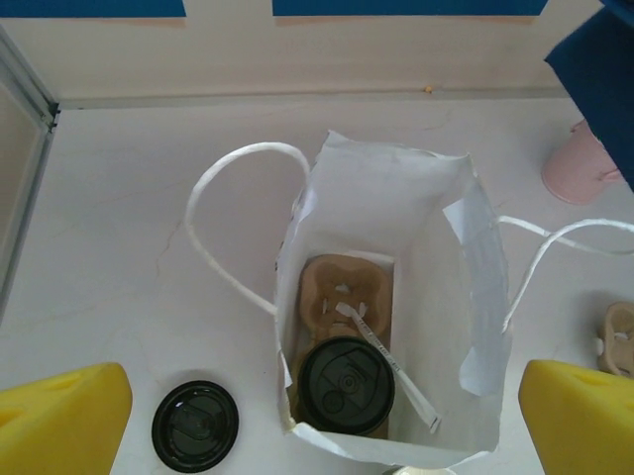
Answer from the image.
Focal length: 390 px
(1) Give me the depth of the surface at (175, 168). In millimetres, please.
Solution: 590mm.
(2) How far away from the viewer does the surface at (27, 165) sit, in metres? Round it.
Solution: 0.61m.
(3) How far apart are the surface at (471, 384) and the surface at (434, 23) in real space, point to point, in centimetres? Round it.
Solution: 56cm.
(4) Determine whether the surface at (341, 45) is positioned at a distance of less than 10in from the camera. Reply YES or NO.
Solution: NO.
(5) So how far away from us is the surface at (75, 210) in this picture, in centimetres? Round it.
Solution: 55cm.
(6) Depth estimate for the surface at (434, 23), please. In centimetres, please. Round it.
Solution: 60cm.
